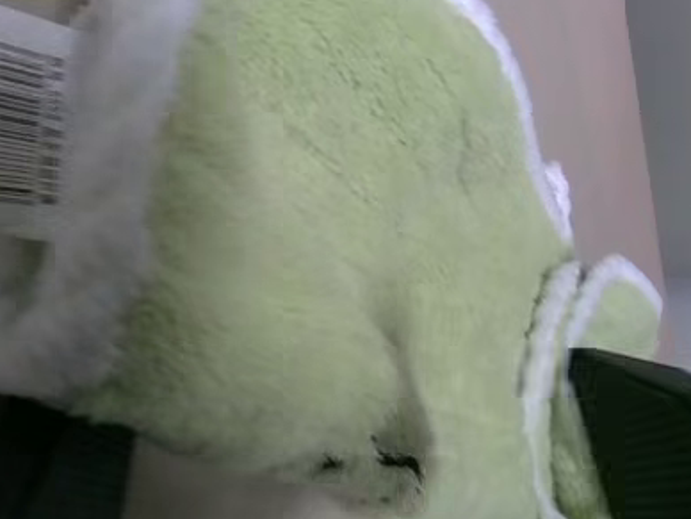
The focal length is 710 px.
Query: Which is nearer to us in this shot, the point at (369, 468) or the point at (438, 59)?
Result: The point at (369, 468).
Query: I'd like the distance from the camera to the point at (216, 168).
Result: 72 mm.
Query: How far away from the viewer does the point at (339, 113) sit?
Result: 108 mm.
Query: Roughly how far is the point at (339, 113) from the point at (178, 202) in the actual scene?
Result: 47 mm.
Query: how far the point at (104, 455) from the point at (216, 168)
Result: 31 mm.
